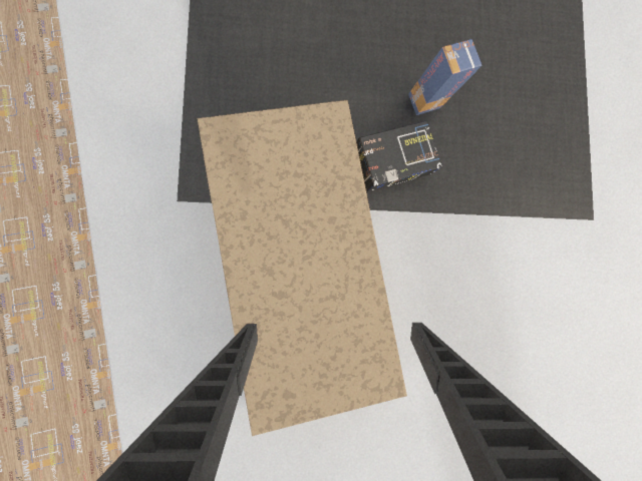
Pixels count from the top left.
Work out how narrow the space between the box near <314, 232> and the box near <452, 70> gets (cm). 6.8
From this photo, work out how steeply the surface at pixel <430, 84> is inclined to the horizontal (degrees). 90
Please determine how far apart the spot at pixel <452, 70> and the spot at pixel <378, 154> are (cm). 7.1
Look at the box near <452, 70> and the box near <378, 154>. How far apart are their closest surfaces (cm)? 1.4
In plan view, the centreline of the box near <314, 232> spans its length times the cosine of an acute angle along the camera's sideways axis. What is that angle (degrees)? 79
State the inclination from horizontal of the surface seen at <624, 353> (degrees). 0
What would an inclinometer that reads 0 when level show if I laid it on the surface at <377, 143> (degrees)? 0
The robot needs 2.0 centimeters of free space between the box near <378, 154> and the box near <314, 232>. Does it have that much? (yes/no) no
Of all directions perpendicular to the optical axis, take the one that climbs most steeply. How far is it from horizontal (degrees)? 8
